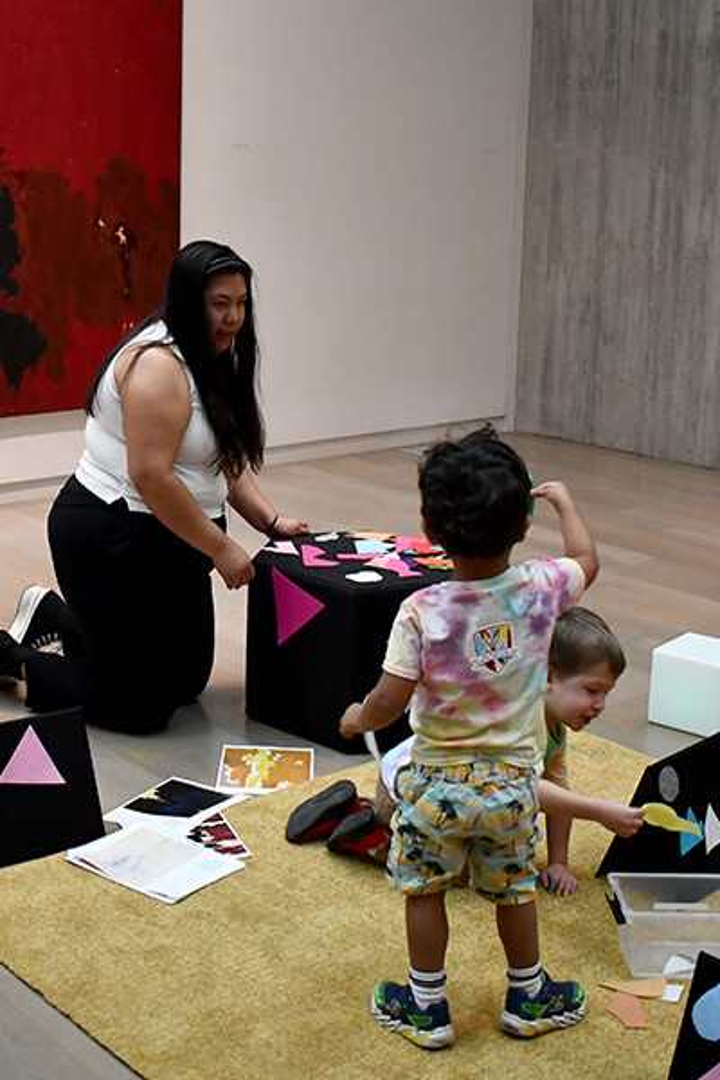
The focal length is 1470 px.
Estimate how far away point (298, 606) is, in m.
3.139
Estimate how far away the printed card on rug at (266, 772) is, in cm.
302.1
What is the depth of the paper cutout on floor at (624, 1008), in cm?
215.2
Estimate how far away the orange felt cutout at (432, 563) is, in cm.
326.3
